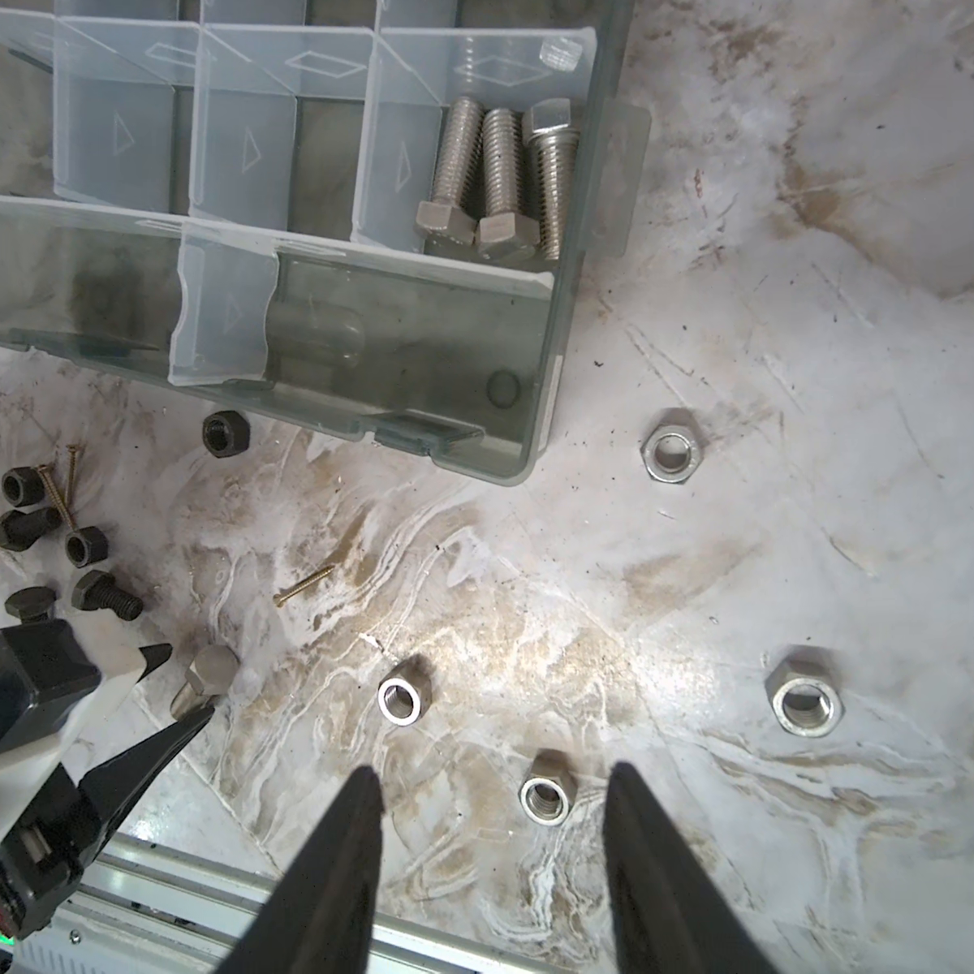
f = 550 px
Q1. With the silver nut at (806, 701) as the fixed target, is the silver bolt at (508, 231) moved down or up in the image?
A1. Down.

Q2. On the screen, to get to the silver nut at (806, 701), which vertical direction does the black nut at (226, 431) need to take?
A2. Down.

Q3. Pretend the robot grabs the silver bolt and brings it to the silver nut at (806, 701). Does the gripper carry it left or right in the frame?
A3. Right.

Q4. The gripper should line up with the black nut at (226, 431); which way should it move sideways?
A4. Left.

